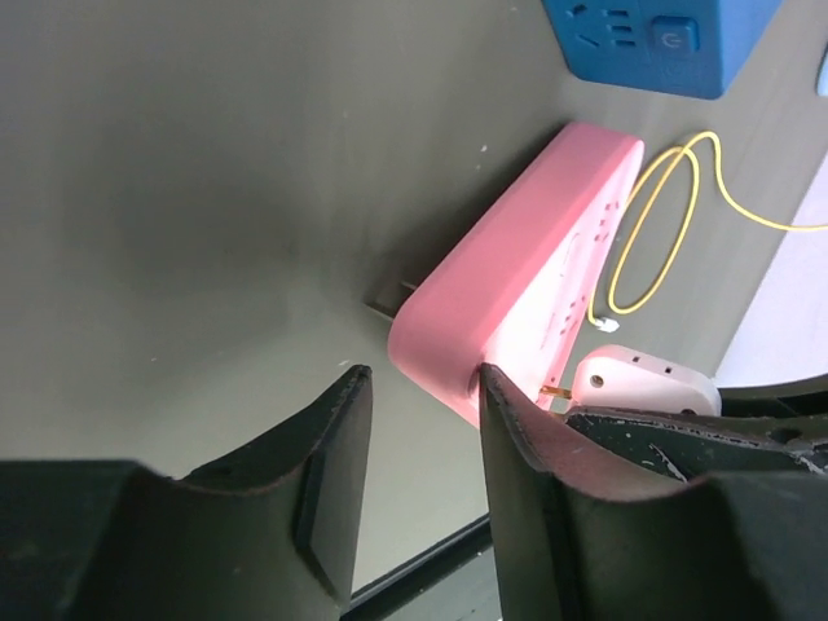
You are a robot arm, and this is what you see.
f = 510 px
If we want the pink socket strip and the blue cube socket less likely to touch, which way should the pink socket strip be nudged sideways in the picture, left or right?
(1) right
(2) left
2
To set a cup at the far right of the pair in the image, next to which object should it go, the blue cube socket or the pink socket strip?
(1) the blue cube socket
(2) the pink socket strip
1
